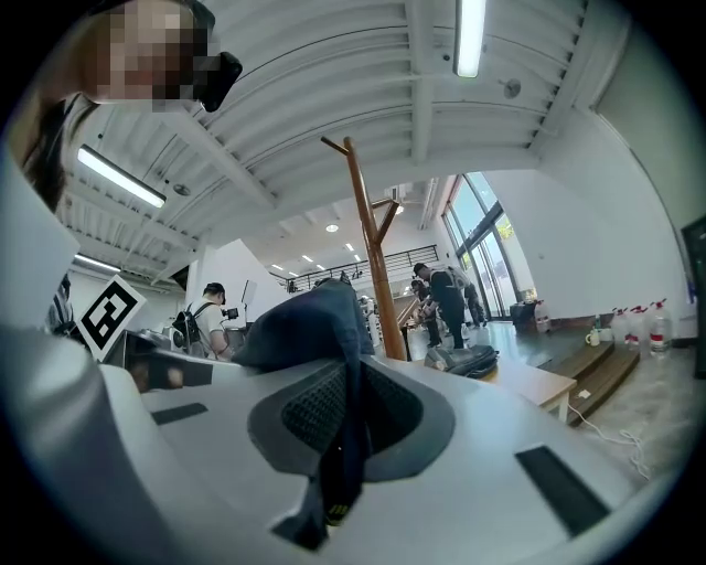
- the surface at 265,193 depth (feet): 6.1
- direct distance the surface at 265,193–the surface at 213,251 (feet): 5.3
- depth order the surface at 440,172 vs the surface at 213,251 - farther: surface at 213,251
